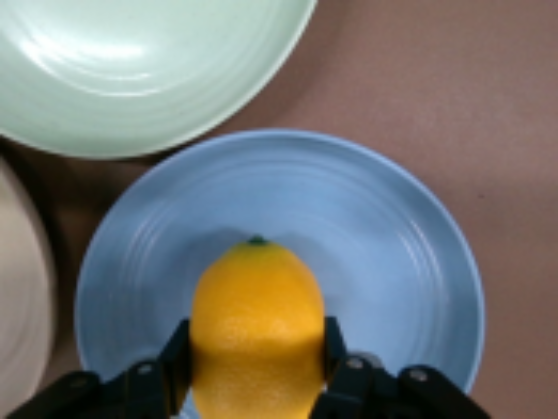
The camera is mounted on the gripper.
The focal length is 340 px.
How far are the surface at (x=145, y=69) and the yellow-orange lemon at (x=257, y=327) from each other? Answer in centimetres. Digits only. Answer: 12.8
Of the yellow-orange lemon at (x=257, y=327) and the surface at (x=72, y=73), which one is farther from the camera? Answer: surface at (x=72, y=73)
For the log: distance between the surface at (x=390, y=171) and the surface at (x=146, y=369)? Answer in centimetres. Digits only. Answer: 12.1
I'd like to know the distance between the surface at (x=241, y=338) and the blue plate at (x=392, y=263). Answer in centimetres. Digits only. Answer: 8.9
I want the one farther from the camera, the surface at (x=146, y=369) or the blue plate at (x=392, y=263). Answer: blue plate at (x=392, y=263)
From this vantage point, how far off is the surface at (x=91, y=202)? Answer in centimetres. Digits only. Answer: 17.8
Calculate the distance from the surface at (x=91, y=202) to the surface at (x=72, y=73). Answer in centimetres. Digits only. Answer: 6.4
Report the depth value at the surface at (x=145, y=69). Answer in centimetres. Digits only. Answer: 15.9
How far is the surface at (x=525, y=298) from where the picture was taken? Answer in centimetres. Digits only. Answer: 18.5
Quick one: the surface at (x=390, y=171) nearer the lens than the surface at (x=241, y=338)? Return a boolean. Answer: false
